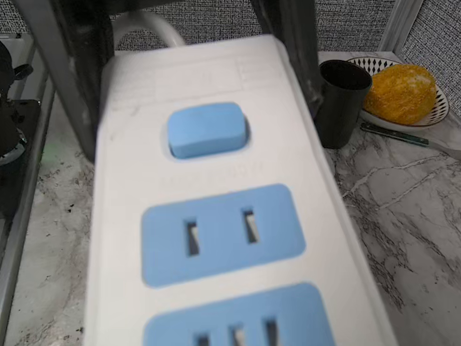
how wide would u say the blue button at [208, 129] is 0.014 metres
From where this photo was taken, how far away is the black mug at [347, 80]? 0.510 metres
Guess the length of the blue button at [208, 129]. 0.021 metres
The blue button at [208, 129] — depth? 0.085 metres
